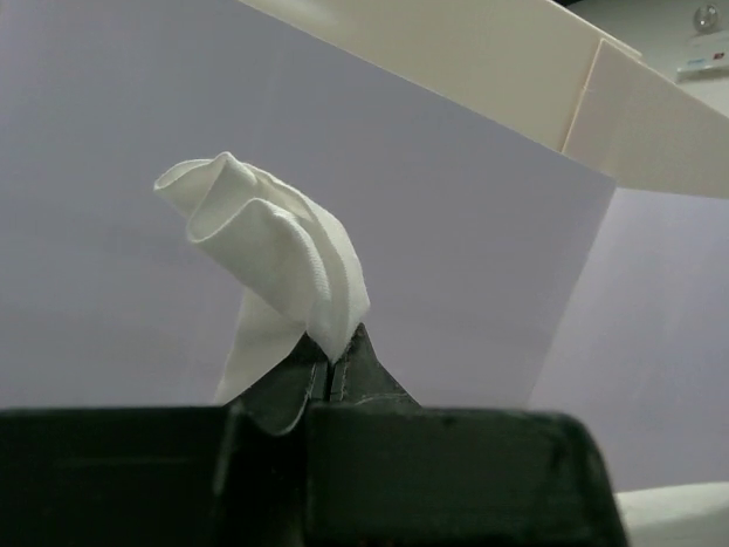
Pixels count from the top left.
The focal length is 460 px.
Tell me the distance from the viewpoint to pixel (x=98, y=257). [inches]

29.1 inches

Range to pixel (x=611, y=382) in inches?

38.3 inches

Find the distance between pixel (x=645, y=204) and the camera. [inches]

39.7 inches

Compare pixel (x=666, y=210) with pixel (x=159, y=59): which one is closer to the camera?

pixel (x=159, y=59)

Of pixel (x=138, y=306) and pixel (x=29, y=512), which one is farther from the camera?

pixel (x=138, y=306)

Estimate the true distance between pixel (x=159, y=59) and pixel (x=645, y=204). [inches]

39.1 inches

